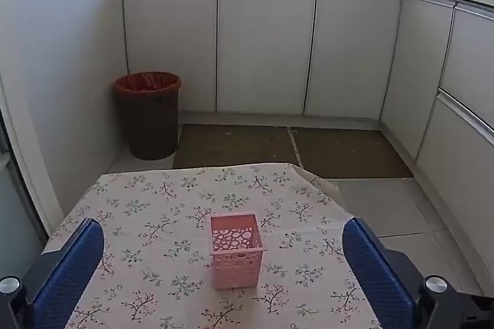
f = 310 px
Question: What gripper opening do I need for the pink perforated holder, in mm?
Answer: 68

